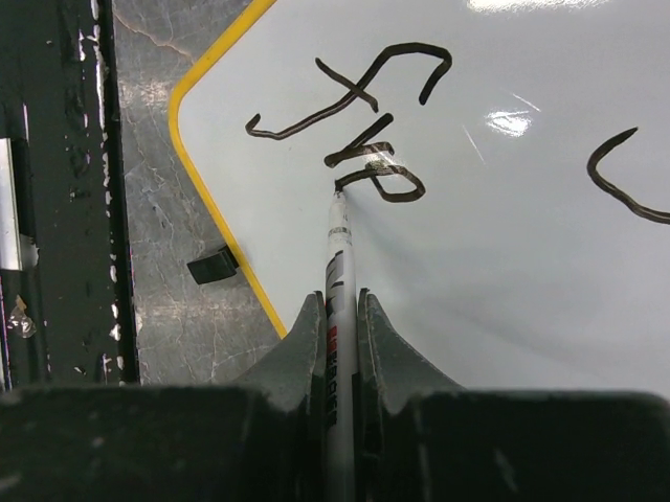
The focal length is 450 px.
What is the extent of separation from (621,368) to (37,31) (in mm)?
309

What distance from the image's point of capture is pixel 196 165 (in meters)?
0.22

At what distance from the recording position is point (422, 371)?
0.08 meters

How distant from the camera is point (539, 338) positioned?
0.16 metres

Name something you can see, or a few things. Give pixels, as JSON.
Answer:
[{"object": "marker", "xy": [337, 246]}]

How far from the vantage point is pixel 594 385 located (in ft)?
0.51

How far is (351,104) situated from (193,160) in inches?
3.72

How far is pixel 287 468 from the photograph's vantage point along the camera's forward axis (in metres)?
0.05

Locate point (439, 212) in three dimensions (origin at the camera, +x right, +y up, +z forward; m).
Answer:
(0.039, 0.014, 0.166)

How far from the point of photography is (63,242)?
0.818ft

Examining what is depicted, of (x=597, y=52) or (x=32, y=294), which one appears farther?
(x=32, y=294)

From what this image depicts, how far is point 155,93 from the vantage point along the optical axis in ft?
0.81

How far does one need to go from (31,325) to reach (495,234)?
246mm

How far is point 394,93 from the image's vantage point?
157 millimetres

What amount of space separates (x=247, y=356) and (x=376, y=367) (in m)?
0.19

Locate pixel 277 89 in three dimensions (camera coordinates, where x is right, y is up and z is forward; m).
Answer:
(-0.023, 0.065, 0.182)

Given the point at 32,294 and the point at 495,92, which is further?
the point at 32,294

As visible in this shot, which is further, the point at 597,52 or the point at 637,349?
the point at 637,349
